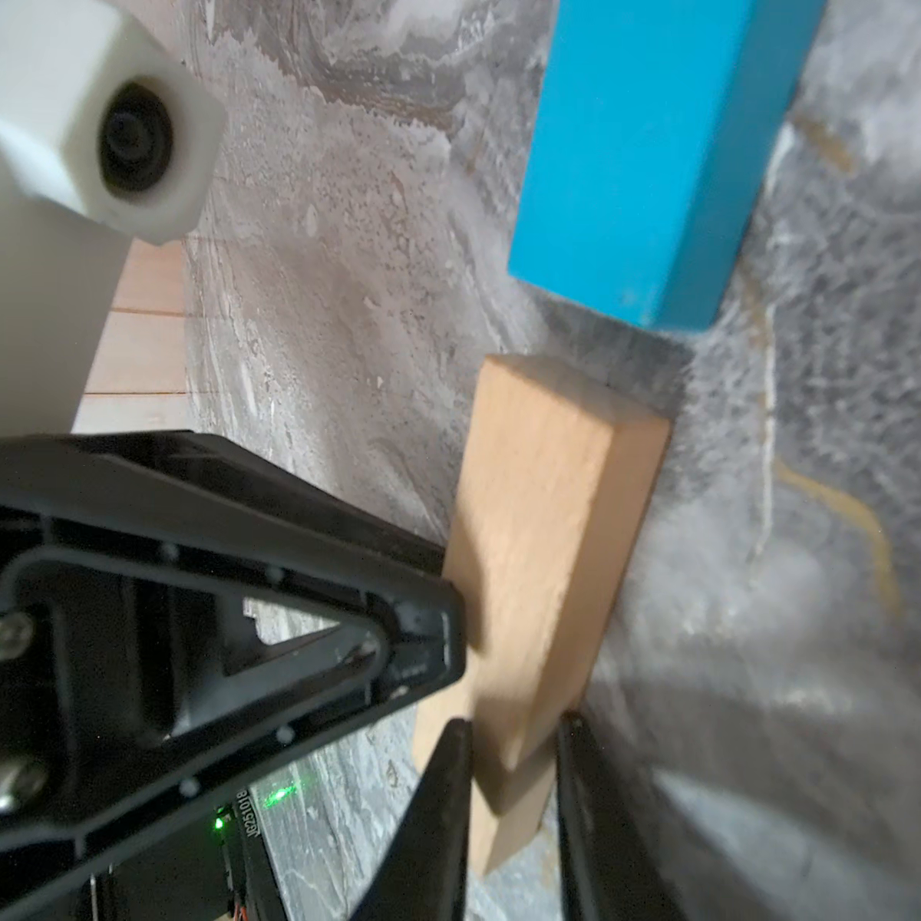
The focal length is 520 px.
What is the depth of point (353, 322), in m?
0.16
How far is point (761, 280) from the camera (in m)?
0.06
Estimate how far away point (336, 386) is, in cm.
16.9
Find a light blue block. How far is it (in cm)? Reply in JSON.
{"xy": [673, 78], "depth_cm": 5.4}
